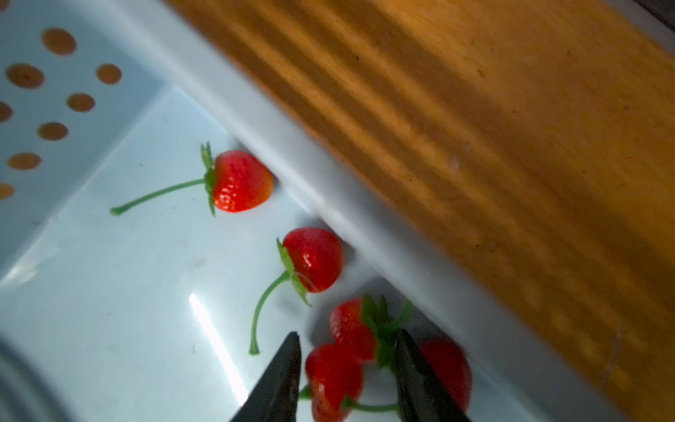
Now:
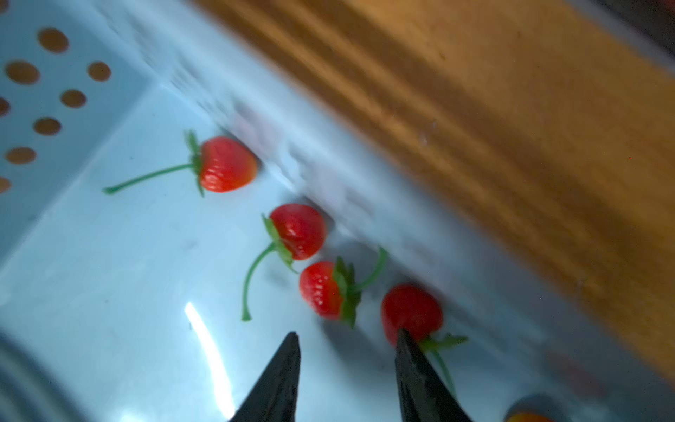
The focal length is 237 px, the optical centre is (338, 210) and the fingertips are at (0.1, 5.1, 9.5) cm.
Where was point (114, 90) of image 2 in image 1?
[125, 93]
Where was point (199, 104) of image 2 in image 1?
[212, 114]
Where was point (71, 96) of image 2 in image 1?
[78, 100]
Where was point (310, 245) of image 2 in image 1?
[327, 277]
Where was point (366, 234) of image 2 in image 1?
[391, 270]
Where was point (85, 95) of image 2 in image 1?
[94, 99]
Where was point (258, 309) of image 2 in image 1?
[267, 339]
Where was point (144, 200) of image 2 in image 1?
[152, 216]
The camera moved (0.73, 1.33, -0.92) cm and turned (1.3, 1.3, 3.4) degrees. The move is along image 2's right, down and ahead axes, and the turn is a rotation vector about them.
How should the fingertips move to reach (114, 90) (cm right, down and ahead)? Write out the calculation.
In image 1: (125, 93)
Lens distortion: small
With the camera's turn undone = (125, 93) rotated by (-1.3, -1.3, -3.4) degrees = (111, 110)
Shift in y = 110 - 90 = 20 px
Pixels from centre = 110 - 210 = -100 px
Depth = (focal length · move down - pixels from centre · move ahead) / shift = (237 · 1.33 - (-100) · (-0.92)) / 20 = (315.21 - 92) / 20 = 223.21 / 20 = 11.2 cm
Right of the camera ≈ -10.6 cm
Down from the camera ≈ -5.3 cm
From the fingertips = (right, down, depth) - fingertips = (-10.6, -5.3, 11.2) - (0.1, 5.1, 9.5) = (-10.7, -10.4, 1.7) cm
Between the fingers? no
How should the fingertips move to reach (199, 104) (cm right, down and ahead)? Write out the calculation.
In image 1: (212, 114)
Lens distortion: small
With the camera's turn undone = (212, 114) rotated by (-1.3, -1.3, -3.4) degrees = (201, 127)
Shift in y = 127 - 104 = 23 px
Pixels from centre = 127 - 210 = -83 px
Depth = (focal length · move down - pixels from centre · move ahead) / shift = (237 · 1.33 - (-83) · (-0.92)) / 23 = (315.21 - 76.36) / 23 = 238.85 / 23 = 10.4 cm
Right of the camera ≈ -6.2 cm
Down from the camera ≈ -4.3 cm
From the fingertips = (right, down, depth) - fingertips = (-6.2, -4.3, 10.4) - (0.1, 5.1, 9.5) = (-6.3, -9.4, 0.9) cm
Between the fingers? no
